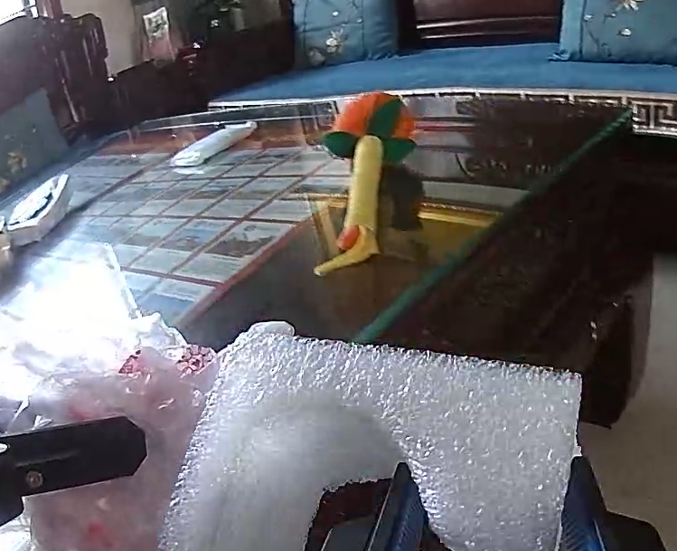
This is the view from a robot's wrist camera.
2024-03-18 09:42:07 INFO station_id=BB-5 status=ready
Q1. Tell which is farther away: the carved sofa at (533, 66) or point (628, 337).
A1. the carved sofa at (533, 66)

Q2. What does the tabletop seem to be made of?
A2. The tabletop seems to be made of glass.

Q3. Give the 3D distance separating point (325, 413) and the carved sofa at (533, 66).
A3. 1.41 m

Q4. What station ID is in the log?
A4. The station ID is BB-5.

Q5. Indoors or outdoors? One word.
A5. Indoors

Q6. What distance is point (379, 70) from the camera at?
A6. 1.68 m

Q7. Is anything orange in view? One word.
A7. Yes

